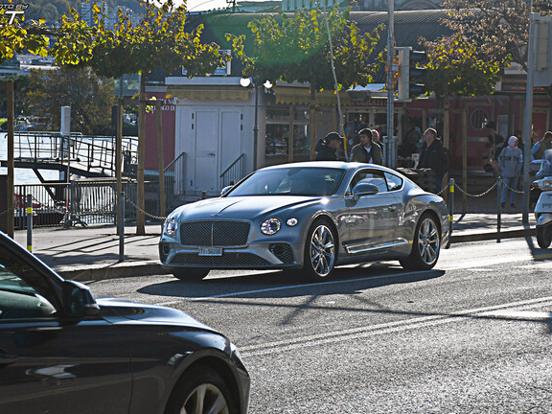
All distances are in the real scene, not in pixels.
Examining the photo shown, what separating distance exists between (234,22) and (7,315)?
48.3m

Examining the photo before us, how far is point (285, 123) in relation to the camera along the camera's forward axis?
33.1 meters

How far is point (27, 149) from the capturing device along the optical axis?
47.9 m

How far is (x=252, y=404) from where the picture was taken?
668cm

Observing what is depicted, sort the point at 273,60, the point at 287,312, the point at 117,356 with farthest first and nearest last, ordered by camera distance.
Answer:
the point at 273,60 → the point at 287,312 → the point at 117,356

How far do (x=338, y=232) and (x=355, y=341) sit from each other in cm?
459

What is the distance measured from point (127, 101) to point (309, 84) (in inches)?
514

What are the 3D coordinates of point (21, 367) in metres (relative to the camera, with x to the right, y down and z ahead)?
(-0.89, 0.56, 3.99)

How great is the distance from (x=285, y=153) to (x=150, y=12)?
11.7 metres

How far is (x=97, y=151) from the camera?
4879cm

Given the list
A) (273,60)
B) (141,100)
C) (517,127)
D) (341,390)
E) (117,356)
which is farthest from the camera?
(517,127)

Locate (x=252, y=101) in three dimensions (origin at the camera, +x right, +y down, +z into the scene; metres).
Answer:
(-0.66, -2.99, 32.03)

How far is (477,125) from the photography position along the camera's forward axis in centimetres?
4234

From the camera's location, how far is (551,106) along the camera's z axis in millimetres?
35805

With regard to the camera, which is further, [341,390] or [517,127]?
[517,127]

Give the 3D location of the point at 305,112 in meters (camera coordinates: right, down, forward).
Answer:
(0.87, -2.82, 33.94)

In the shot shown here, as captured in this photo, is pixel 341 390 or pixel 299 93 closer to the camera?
pixel 341 390

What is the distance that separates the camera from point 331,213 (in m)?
13.4

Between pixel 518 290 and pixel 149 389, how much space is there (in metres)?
8.40

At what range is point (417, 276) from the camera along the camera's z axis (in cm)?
1407

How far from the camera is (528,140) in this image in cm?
2387

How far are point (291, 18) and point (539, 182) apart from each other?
1289cm

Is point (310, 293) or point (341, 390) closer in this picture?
point (341, 390)
